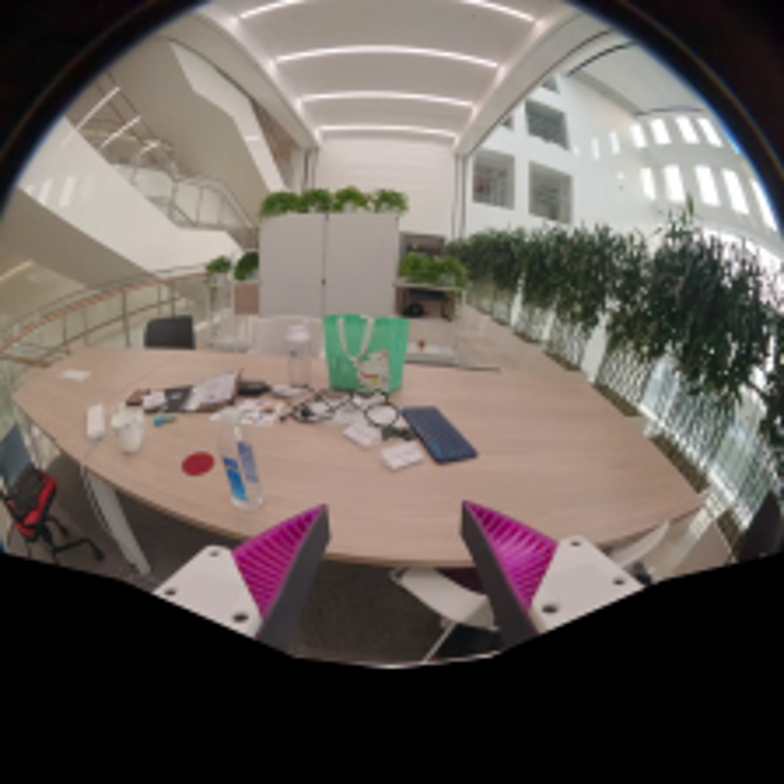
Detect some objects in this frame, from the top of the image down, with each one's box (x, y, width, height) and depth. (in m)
green potted plant: [332, 186, 36, 28]; 2.906 m
green potted plant: [371, 189, 39, 28]; 2.934 m
green potted plant: [298, 189, 34, 25]; 2.888 m
green potted plant: [259, 192, 42, 25]; 2.768 m
white cabinet: [259, 214, 140, 104]; 3.096 m
green potted plant: [234, 252, 25, 28]; 3.209 m
green potted plant: [206, 256, 25, 31]; 3.040 m
black chair: [144, 315, 52, 35]; 1.702 m
white chair: [252, 315, 74, 42]; 1.442 m
green tote bag: [322, 315, 88, 77]; 1.009 m
clear plastic water bottle: [287, 322, 25, 66]; 1.003 m
dark blue keyboard: [402, 406, 78, 56]; 0.837 m
clear plastic water bottle: [217, 406, 45, 105]; 0.463 m
red round coaster: [182, 452, 32, 24]; 0.626 m

